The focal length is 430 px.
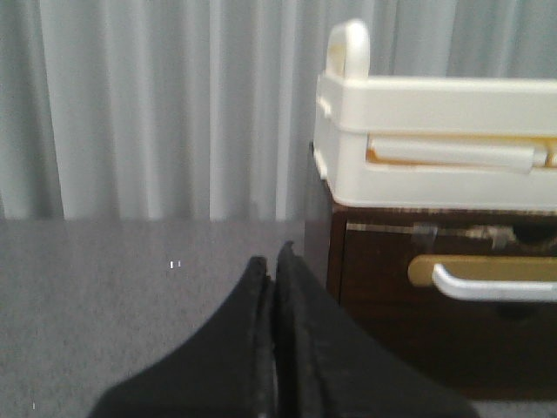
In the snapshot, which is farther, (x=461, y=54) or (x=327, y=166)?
(x=461, y=54)

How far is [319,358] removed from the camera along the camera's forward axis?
0.207 feet

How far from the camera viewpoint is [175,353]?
0.06 meters

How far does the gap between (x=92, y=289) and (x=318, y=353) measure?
0.61 meters

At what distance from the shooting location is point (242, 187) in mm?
793

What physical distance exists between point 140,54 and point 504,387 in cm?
67.5

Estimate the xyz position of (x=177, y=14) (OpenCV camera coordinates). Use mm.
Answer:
(-167, -287, 703)

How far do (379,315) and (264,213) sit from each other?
0.45 meters

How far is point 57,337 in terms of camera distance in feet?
1.67

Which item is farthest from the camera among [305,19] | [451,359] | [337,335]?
[305,19]

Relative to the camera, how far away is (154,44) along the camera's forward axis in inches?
27.89

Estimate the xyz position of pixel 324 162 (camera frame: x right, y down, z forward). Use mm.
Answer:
(45, -27, 429)

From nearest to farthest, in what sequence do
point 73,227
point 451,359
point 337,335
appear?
point 337,335
point 451,359
point 73,227

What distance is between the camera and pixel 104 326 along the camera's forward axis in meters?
0.53

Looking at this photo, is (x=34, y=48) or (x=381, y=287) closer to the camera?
(x=381, y=287)

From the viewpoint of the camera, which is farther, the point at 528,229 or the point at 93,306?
the point at 93,306

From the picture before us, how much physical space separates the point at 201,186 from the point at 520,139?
22.26 inches

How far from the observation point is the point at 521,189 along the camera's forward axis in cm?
34.6

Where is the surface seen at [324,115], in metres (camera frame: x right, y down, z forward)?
(0.045, -0.075, 0.429)

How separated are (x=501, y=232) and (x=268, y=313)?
0.32 m

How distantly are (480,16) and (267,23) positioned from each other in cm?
36.0

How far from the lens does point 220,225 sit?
31.47 inches

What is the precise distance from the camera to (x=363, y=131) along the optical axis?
33.5 centimetres
